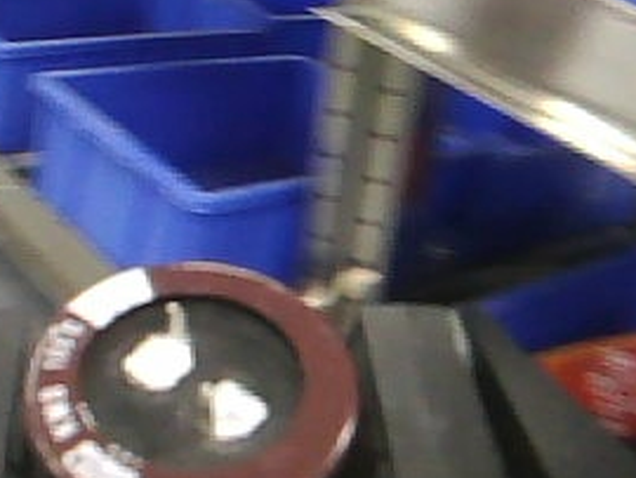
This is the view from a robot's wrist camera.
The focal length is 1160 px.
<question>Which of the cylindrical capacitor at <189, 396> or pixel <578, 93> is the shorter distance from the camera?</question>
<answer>cylindrical capacitor at <189, 396></answer>
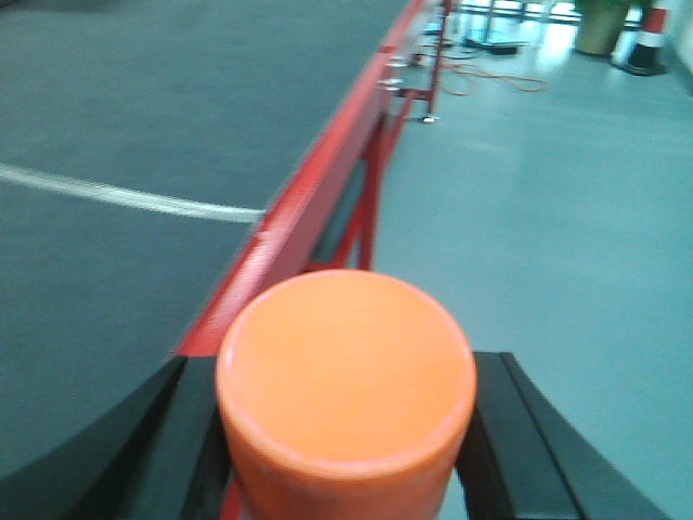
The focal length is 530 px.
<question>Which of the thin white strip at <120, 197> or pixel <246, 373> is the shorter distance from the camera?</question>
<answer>pixel <246, 373></answer>
